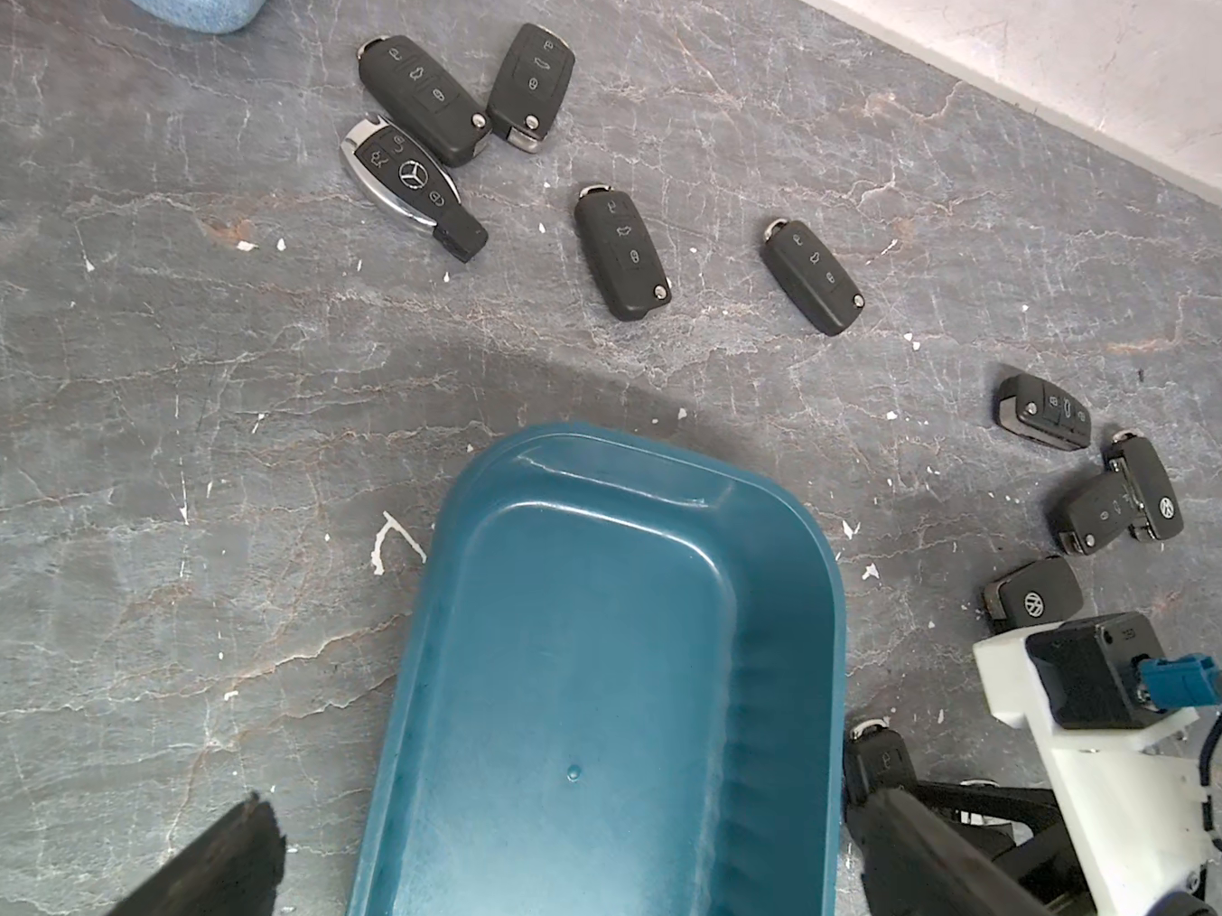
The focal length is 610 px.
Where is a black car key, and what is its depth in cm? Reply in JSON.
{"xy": [419, 92], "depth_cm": 28.7}
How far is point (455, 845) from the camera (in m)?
0.245
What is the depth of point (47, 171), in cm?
25.0
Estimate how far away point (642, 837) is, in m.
0.268
